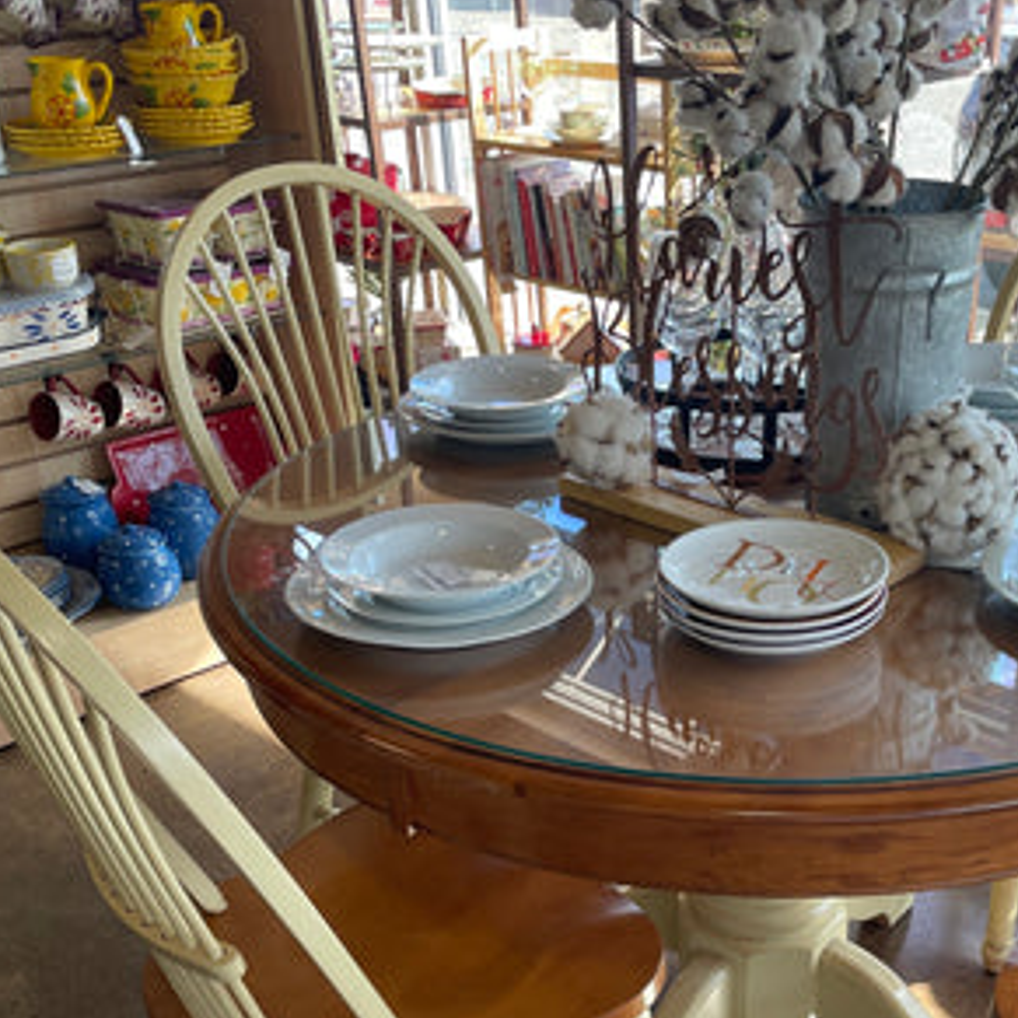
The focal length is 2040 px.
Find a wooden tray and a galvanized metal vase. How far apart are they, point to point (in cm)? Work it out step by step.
Wooden tray: at (711, 512), depth ≈ 196.5 cm
Galvanized metal vase: at (883, 334), depth ≈ 190.1 cm
Gap across the image ≈ 22.5 cm
Depth gap = 196.5 - 190.1 = 6.4 cm
Straight-line distance = sqrt(gap across the image^2 + depth gap^2) = sqrt(22.5^2 + 6.4^2) = 23.4 cm
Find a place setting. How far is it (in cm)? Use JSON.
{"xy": [439, 578], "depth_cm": 181.2}
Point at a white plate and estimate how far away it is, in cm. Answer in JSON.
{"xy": [435, 634], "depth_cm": 172.8}
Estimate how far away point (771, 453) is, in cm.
204.5
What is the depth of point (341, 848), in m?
2.001
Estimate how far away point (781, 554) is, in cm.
182.5
